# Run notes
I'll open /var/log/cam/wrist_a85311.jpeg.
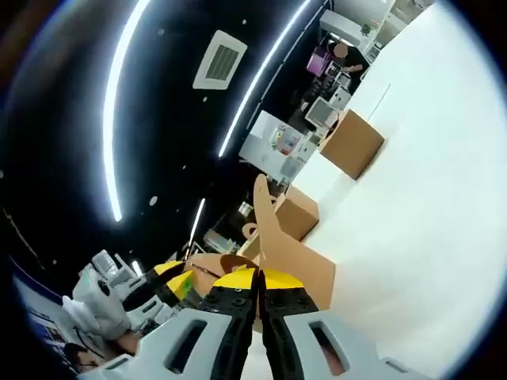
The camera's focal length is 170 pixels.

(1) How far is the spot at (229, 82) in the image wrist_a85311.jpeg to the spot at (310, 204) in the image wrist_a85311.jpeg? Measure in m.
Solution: 2.98
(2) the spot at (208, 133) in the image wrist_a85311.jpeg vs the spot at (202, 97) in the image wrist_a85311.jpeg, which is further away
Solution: spot at (208, 133) in the image wrist_a85311.jpeg
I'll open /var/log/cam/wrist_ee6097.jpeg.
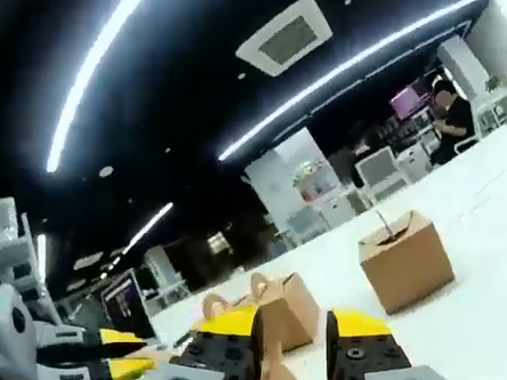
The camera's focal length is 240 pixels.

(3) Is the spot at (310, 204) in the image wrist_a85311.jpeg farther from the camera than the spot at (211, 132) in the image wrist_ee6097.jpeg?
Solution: no
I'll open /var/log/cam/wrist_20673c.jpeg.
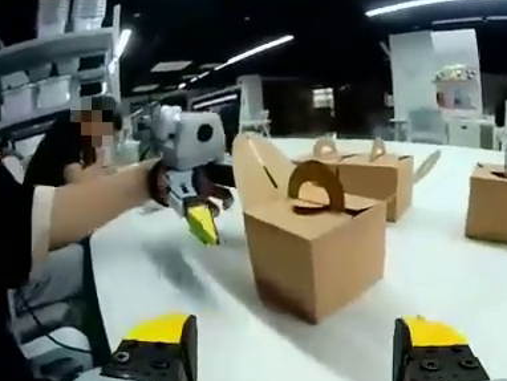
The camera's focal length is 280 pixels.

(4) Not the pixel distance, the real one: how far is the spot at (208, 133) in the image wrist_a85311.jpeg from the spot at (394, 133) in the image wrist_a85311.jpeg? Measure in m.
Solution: 3.58
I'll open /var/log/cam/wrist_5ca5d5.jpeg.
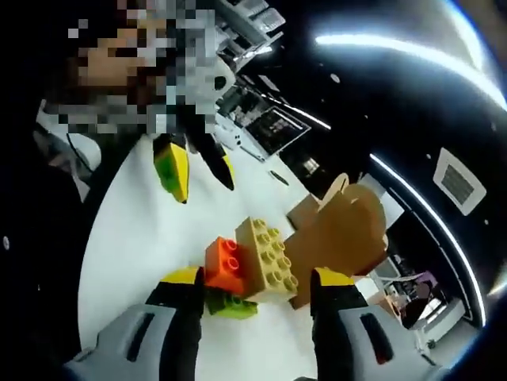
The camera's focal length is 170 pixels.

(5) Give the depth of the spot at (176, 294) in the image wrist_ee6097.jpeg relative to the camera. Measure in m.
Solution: 5.17
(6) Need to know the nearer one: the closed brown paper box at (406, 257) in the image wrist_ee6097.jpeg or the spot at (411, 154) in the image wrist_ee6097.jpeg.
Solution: closed brown paper box at (406, 257) in the image wrist_ee6097.jpeg
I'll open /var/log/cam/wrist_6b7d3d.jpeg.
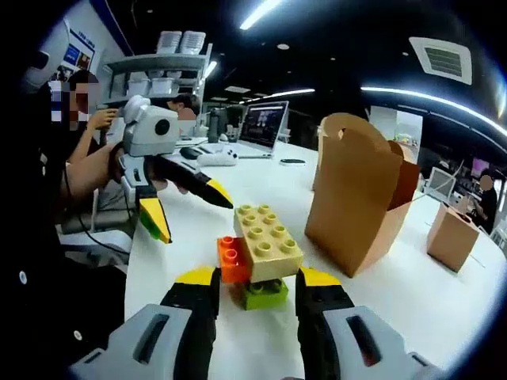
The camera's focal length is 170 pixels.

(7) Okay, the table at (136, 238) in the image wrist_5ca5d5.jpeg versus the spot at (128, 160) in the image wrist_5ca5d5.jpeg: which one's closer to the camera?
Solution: table at (136, 238) in the image wrist_5ca5d5.jpeg
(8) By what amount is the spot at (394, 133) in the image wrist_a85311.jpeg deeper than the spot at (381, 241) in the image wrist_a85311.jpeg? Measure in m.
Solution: 0.06
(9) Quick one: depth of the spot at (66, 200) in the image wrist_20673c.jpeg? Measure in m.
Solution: 0.35
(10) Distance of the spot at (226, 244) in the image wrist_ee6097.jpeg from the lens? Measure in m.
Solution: 5.34
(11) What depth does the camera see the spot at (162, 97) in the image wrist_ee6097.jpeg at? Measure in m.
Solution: 2.38
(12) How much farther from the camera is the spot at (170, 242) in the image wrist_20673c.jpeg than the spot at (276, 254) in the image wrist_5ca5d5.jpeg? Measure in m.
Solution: 0.30
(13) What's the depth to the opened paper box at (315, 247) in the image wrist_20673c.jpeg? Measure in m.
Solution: 0.19
